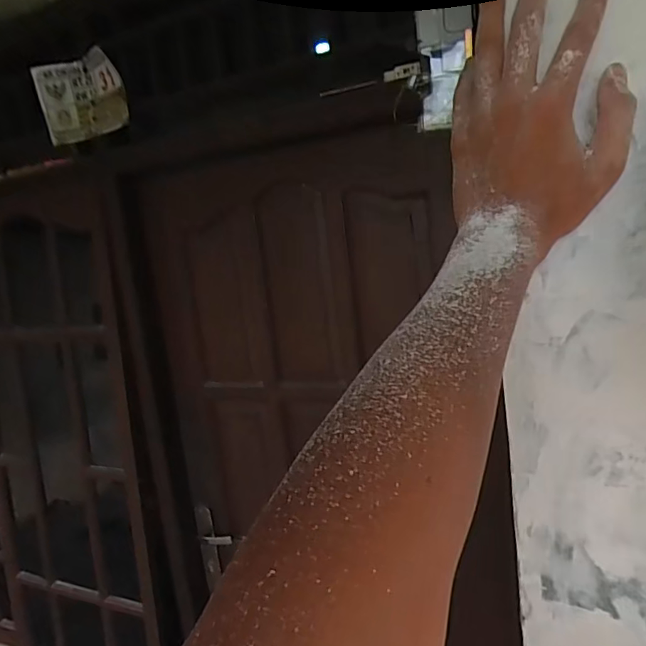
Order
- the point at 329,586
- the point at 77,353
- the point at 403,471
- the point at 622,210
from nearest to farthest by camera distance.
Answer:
the point at 329,586, the point at 403,471, the point at 622,210, the point at 77,353

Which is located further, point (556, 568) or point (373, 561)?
point (556, 568)

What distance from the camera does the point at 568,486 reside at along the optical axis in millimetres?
360

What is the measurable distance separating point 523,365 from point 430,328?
0.514ft

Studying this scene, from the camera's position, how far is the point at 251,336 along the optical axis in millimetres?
1128

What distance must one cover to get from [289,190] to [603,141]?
78.8 cm

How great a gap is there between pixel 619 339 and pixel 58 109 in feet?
3.820

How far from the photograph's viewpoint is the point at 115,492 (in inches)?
52.18

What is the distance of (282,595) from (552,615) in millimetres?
343

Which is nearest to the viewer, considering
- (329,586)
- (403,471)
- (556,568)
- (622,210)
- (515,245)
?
(329,586)

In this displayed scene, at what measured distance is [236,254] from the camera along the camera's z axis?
1.103m

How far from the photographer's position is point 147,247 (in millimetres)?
1138

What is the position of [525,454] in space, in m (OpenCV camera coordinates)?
(0.148, 0.096, 0.367)

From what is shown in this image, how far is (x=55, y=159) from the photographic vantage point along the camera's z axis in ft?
4.058

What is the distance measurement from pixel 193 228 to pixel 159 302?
0.187 metres

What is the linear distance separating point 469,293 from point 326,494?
5.36 inches

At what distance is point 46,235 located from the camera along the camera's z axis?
3.904 ft

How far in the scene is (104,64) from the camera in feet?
3.258

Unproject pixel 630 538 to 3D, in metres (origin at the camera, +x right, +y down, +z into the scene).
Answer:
(0.214, 0.150, 0.350)

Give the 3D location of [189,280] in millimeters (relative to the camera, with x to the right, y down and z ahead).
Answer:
(-303, -96, 1144)

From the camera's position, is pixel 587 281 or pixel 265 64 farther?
pixel 265 64

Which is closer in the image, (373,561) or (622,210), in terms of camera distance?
(373,561)

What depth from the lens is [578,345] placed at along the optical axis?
33.8cm
